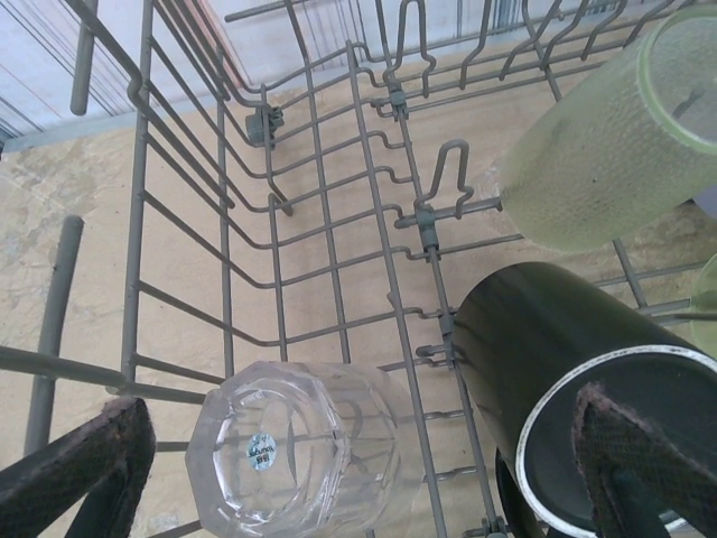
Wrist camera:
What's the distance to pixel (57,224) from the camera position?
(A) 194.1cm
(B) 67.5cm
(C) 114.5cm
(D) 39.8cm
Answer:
D
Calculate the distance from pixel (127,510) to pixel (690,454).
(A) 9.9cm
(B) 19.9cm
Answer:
A
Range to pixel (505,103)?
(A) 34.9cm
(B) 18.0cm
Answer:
A
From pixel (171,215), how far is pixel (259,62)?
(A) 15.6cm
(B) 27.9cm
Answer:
B
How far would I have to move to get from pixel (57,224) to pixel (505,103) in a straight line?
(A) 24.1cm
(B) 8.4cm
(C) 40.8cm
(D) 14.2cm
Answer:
C
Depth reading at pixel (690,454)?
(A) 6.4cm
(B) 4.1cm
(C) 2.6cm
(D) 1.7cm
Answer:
A
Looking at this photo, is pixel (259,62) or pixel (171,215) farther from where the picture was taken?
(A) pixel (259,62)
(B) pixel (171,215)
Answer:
A
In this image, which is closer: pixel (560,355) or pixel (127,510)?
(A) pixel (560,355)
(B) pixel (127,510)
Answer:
B
